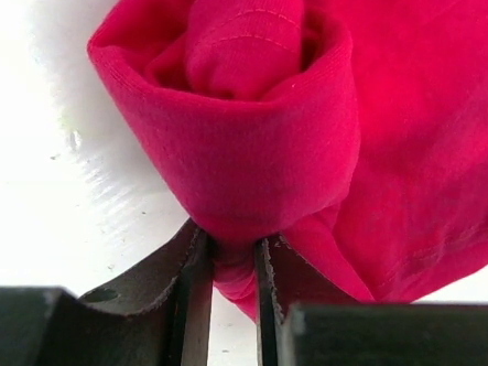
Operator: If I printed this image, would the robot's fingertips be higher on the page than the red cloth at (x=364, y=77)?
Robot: No.
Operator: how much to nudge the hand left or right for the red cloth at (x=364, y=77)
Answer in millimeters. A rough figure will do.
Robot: 43 millimeters right, roughly.
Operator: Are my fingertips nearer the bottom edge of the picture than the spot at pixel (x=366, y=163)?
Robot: Yes.
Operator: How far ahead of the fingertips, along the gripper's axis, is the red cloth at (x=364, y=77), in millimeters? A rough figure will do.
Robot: About 37 millimeters, forward only.
